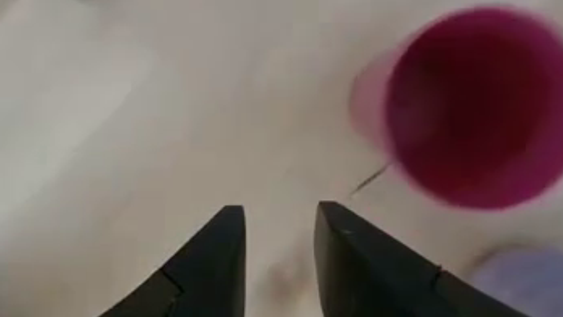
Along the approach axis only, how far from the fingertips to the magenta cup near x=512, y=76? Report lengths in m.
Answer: Roughly 0.122 meters
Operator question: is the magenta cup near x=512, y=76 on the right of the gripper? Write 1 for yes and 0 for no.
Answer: 1
